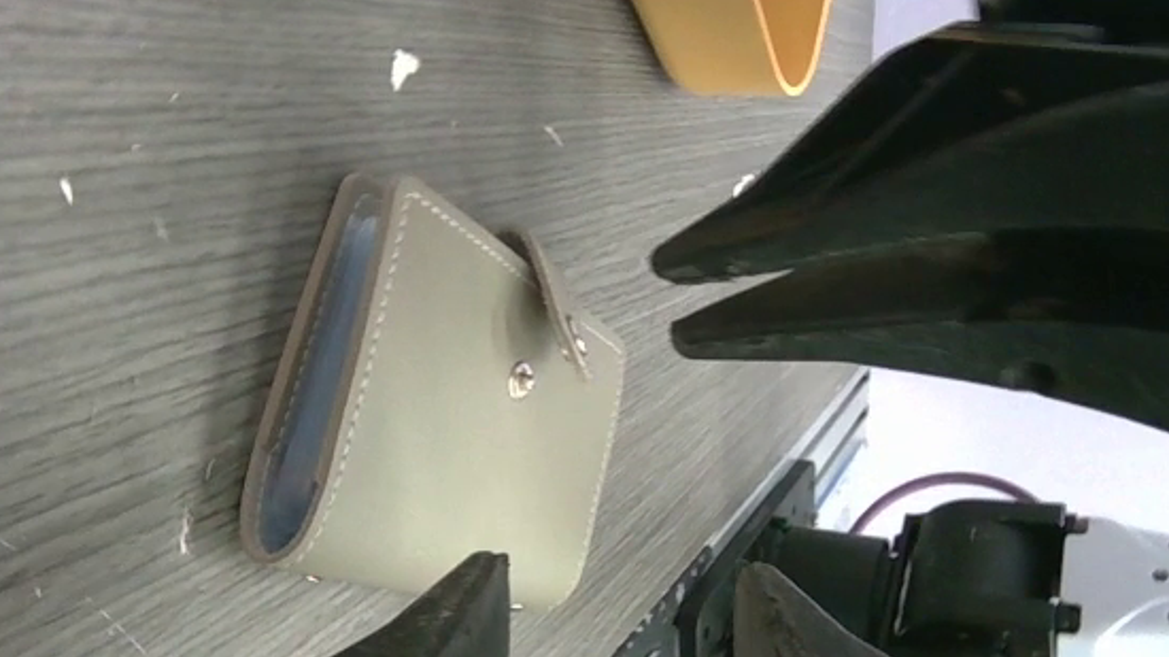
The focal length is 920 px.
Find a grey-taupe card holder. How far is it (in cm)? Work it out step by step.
Position in the image: (443, 407)
Endpoints: (396, 590), (490, 232)
Span in the image = √((490 - 396)² + (590 - 232)²) = 370 px
Real span ≈ 7.5 cm
Depth = focal length · real span / span in the image = 920 · 7.5 / 370 = 18.6 cm
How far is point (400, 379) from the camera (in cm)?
16.9
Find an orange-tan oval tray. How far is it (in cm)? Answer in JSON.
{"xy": [732, 24], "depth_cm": 26.6}
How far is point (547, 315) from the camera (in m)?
0.21
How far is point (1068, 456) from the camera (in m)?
0.69
